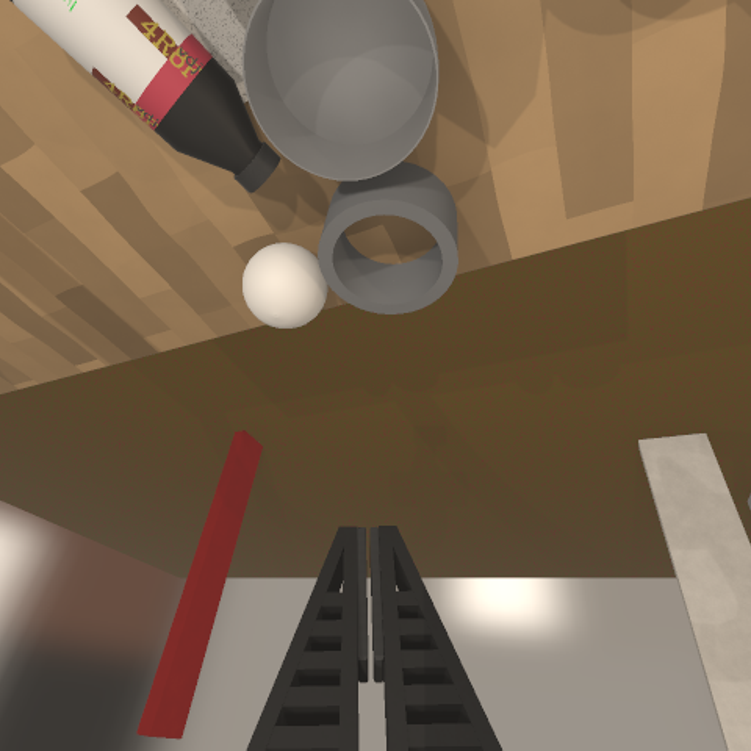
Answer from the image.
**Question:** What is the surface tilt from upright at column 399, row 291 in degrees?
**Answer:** 0 degrees

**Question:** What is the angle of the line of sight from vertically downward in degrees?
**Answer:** 52 degrees

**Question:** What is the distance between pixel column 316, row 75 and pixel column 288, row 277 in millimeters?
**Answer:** 125 millimetres

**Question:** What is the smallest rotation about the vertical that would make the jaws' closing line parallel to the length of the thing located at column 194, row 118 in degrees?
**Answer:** 49 degrees

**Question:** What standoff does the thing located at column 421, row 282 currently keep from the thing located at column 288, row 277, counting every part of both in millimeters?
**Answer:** 8 millimetres

